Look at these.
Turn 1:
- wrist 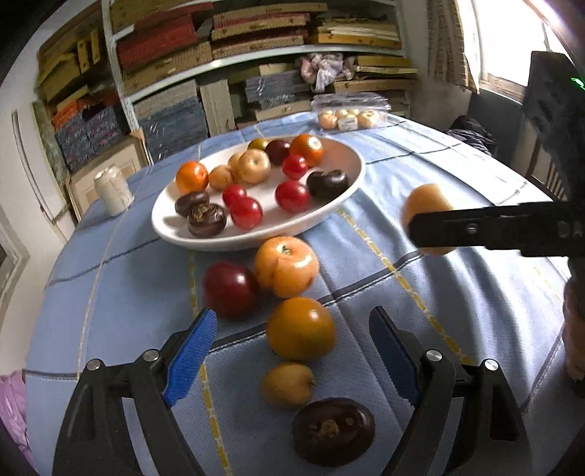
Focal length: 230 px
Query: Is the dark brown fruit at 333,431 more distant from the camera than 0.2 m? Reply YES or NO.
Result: NO.
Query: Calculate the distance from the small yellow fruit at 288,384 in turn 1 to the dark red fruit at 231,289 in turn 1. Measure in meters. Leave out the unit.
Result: 0.067
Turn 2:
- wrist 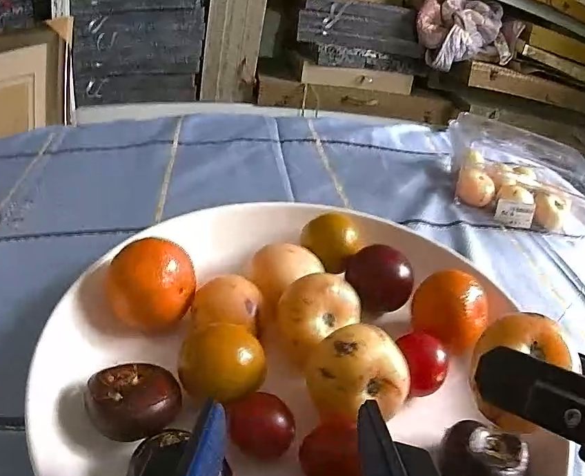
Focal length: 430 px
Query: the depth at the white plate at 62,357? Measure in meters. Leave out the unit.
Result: 0.166
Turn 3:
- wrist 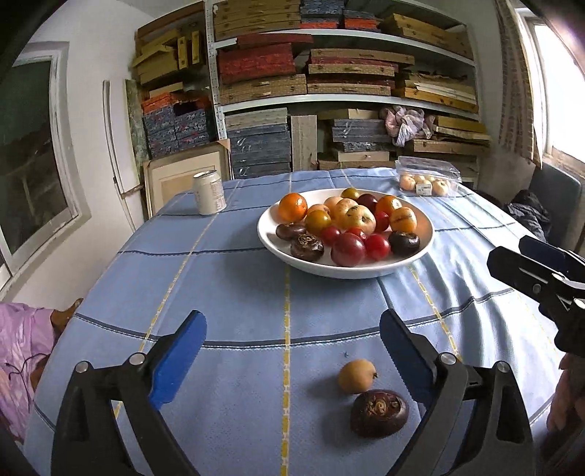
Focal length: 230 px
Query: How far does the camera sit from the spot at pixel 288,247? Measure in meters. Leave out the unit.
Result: 0.304
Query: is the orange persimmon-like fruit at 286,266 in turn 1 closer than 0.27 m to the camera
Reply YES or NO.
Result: YES.
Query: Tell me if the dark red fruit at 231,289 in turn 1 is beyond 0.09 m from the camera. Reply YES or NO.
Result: YES.
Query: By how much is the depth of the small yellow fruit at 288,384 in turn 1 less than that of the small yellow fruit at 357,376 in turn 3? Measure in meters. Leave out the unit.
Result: 0.040
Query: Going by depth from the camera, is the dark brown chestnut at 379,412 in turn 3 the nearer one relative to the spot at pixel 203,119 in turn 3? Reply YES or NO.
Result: YES.
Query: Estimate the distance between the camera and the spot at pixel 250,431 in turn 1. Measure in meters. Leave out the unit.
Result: 0.096
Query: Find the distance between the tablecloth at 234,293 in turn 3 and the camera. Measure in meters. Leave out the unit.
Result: 0.253
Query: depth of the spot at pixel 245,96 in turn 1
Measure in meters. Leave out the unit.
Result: 1.120
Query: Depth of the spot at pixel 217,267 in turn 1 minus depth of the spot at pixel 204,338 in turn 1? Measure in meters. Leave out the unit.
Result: 0.048
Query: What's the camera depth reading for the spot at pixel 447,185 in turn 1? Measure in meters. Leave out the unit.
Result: 0.237
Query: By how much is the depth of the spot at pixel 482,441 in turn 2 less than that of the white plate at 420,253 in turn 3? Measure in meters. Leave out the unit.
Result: 0.071
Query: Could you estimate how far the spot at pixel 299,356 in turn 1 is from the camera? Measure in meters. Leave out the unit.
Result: 0.110
